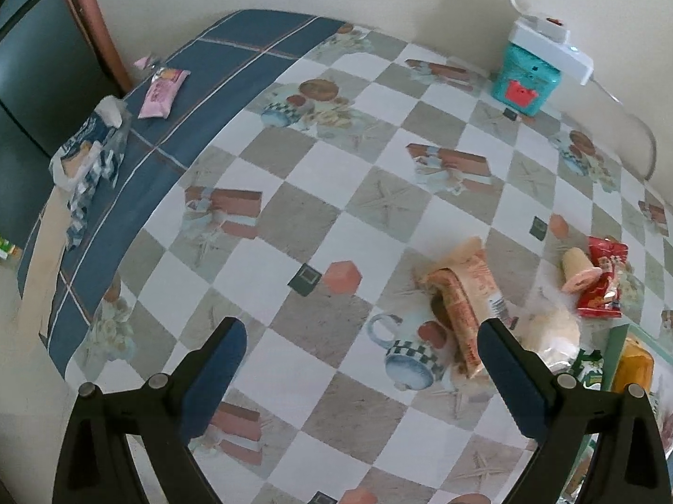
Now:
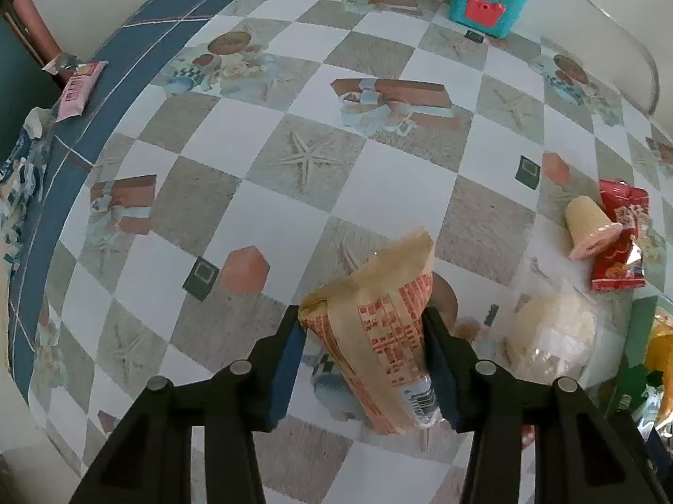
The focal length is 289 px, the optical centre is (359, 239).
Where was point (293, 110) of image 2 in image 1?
[379, 164]
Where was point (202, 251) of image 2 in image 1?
[307, 259]
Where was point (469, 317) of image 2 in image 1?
hidden
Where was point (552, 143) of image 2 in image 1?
[558, 207]
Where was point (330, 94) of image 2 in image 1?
[406, 156]
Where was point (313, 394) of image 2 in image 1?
[384, 369]
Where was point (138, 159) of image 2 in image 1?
[241, 175]
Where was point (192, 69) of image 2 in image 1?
[286, 106]
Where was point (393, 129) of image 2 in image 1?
[450, 189]
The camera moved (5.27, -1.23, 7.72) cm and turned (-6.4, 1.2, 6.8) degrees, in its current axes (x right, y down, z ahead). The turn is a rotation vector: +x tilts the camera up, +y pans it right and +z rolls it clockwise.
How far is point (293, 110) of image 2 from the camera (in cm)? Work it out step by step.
Match in image 1: (379, 164)
Lens distortion: too large to triangulate
Depth by eye ≈ 19.7 cm
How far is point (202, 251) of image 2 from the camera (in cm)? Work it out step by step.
Match in image 1: (307, 259)
Lens distortion: too large to triangulate
Depth by eye ≈ 16.8 cm
